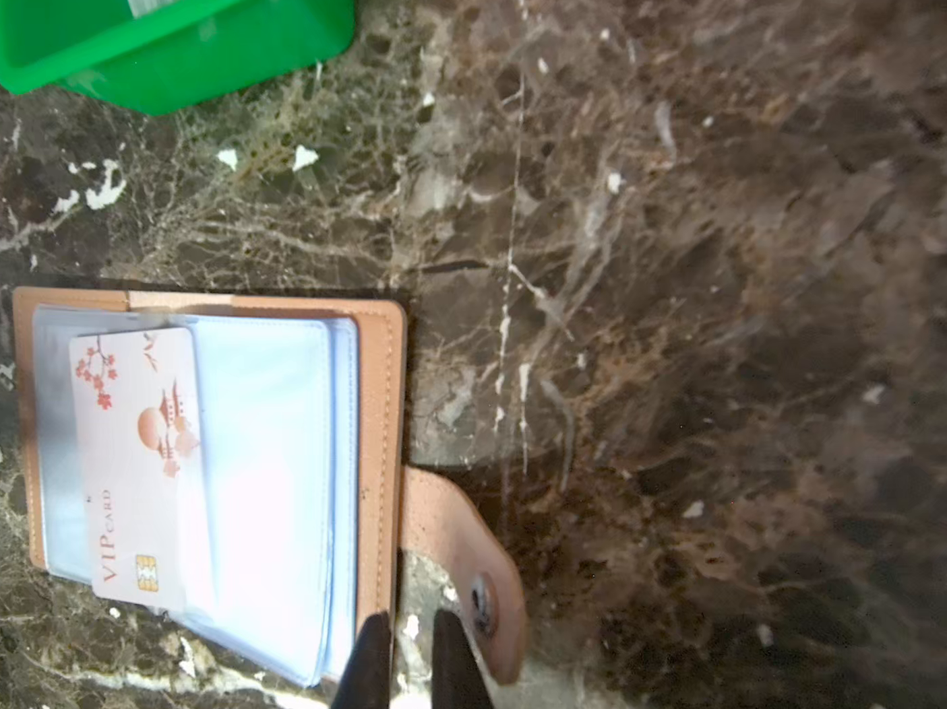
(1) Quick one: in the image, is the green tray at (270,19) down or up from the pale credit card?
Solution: Up
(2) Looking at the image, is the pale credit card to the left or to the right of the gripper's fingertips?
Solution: Left
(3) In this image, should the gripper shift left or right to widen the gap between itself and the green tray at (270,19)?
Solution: Right
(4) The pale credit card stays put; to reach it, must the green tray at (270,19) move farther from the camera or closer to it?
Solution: Farther
